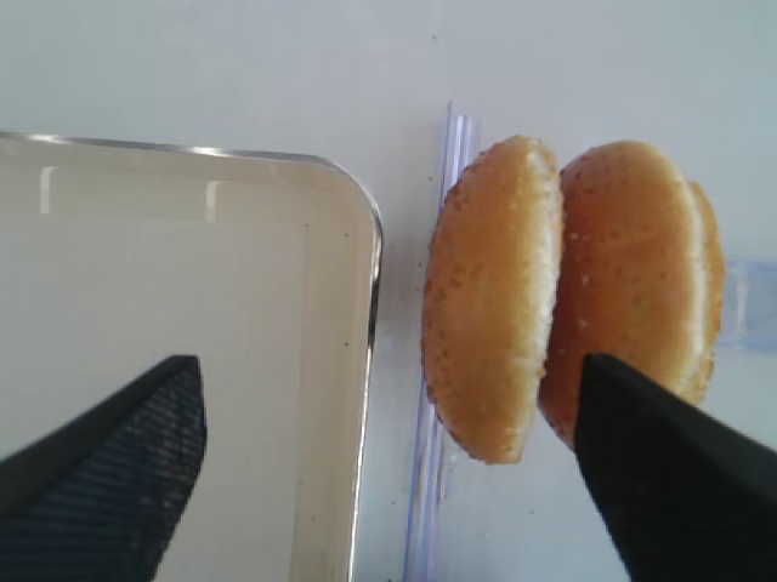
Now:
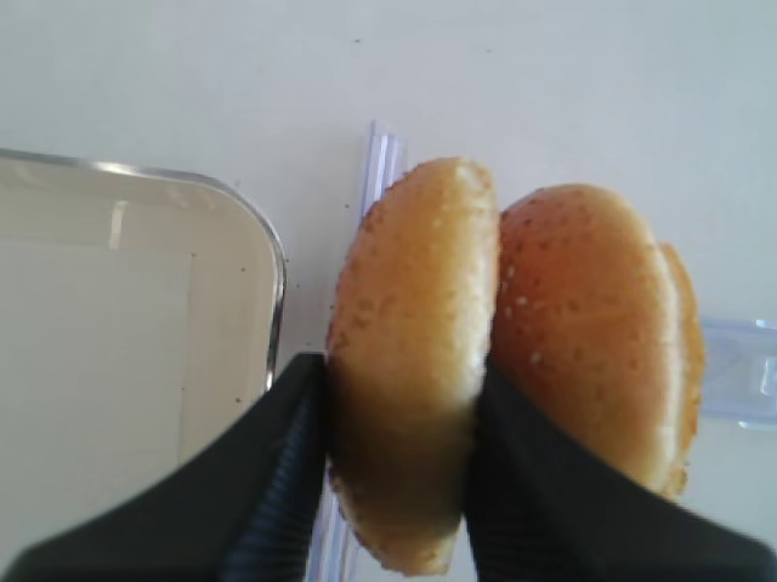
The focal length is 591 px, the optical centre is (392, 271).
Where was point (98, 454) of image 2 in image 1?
[241, 387]
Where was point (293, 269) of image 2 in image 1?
[387, 232]
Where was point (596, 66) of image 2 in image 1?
[647, 38]
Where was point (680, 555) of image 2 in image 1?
on the gripper
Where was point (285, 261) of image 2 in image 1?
[382, 224]
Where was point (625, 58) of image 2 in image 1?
[674, 30]
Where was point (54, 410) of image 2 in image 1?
[206, 352]
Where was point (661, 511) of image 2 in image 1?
on the gripper
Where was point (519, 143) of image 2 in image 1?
[578, 113]
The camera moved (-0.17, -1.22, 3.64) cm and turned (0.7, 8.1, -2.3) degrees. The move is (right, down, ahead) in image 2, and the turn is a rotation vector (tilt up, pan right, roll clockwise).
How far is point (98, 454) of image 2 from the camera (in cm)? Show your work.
In image 1: (241, 387)
Lens distortion: small
Corrected for the turn = (241, 387) rotated by (-0.7, -8.1, 2.3) degrees = (142, 392)
Shift in y = 392 − 454 = -62 px
Pixels from centre = 392 − 271 = 121 px
Depth = (focal length × move down − pixels from centre × move ahead) ÷ shift = (591 × (-1.22) − 121 × 3.64) ÷ (-62) = (-721.02 − 440.44) ÷ (-62) = -1161.46 ÷ (-62) = 18.7 cm
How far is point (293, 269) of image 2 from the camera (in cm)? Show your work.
In image 1: (387, 232)
Lens distortion: small
Corrected for the turn = (387, 232) rotated by (-0.7, -8.1, 2.3) degrees = (304, 237)
Shift in y = 237 − 269 = -32 px
Pixels from centre = 237 − 271 = -34 px
Depth = (focal length × move down − pixels from centre × move ahead) ÷ shift = (591 × (-1.22) − (-34) × 3.64) ÷ (-32) = (-721.02 − (-123.76)) ÷ (-32) = -597.26 ÷ (-32) = 18.7 cm
